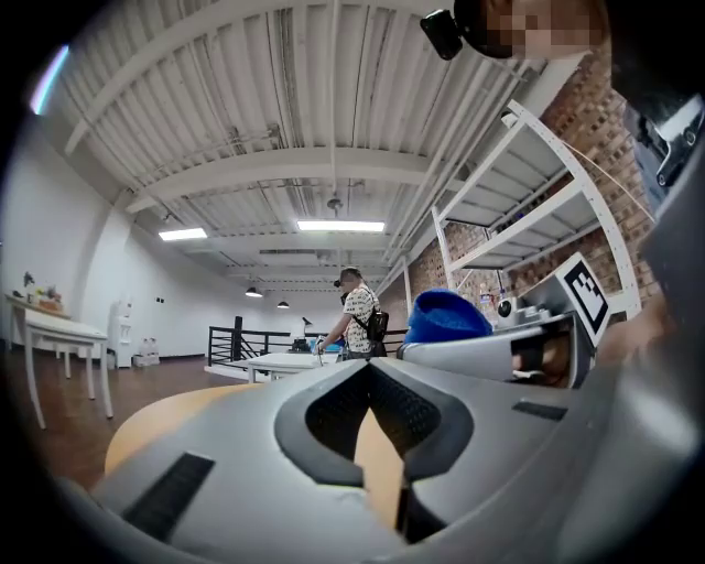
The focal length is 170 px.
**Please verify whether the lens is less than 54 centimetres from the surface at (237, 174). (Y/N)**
N.

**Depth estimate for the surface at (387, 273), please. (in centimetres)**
406.1 centimetres.

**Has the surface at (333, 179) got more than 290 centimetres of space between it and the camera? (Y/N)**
N.

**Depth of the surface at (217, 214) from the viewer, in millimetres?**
2129 millimetres.

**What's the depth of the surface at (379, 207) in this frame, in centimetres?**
236.9 centimetres.

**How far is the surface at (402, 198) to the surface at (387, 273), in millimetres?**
2141 millimetres.

